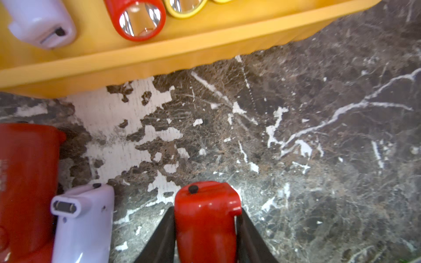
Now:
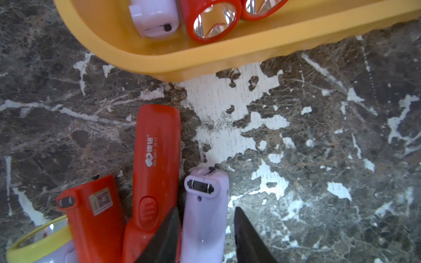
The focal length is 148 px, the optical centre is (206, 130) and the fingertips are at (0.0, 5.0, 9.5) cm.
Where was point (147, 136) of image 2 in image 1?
out of view
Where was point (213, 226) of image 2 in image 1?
[80, 247]
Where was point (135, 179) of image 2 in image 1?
out of view
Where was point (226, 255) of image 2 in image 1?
out of view
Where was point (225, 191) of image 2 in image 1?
[99, 208]
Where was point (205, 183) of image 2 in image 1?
[69, 203]
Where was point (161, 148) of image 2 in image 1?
[18, 171]
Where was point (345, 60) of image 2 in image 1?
[228, 78]
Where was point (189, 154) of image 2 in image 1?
[79, 171]
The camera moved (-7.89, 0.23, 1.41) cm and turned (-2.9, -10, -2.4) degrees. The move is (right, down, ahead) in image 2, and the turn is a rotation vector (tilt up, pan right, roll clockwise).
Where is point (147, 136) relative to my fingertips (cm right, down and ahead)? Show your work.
Same point in image 1: out of view, so can't triangulate
Depth ≈ 10.8 cm
Right of the camera = (x - centre x) * depth / focal length = (147 - 206) * 10.8 / 148 = -4.3 cm
Down from the camera = (y - centre y) * depth / focal length = (136 - 130) * 10.8 / 148 = 0.4 cm
From the fingertips = (right, down, depth) - fingertips = (-4.3, 0.4, 10.8) - (0.0, 5.0, 9.5) = (-4.3, -4.6, 1.3) cm
Between the fingers? no
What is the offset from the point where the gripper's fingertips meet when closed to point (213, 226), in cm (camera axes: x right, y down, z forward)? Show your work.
Same point in image 1: (80, 247)
Lens distortion: small
With the camera's turn undone = (80, 247) rotated by (2.9, 10, 2.4) degrees = (119, 219)
Shift in x = 119 - 213 = -94 px
Pixels from centre = 119 - 206 = -87 px
Depth = (focal length * move right - pixels from centre * move ahead) / shift = (148 * (-7.89) - (-87) * 1.41) / (-94) = (-1167.72 - (-122.67)) / (-94) = -1045.05 / (-94) = 11.1 cm
Right of the camera ≈ 0.6 cm
Down from the camera ≈ 6.8 cm
From the fingertips = (right, down, depth) - fingertips = (0.6, 6.8, 11.1) - (0.0, 5.0, 9.5) = (0.6, 1.8, 1.6) cm
Between the fingers? no
